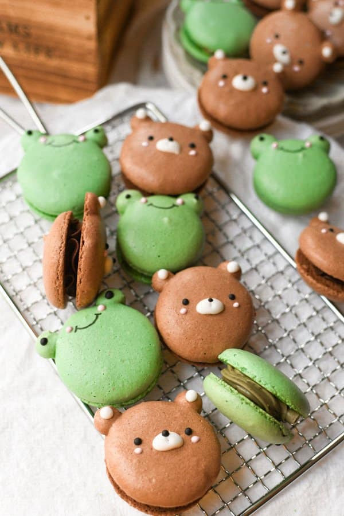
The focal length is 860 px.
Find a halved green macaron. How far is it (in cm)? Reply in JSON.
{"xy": [256, 396], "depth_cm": 35.2}
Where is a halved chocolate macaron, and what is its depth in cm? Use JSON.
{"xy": [76, 255], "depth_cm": 37.7}
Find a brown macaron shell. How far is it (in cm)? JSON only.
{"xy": [156, 465], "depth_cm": 34.2}
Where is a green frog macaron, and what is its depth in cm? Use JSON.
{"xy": [105, 352], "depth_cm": 36.7}
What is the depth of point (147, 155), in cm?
42.2
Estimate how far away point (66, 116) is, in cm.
48.1
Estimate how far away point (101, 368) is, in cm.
36.4
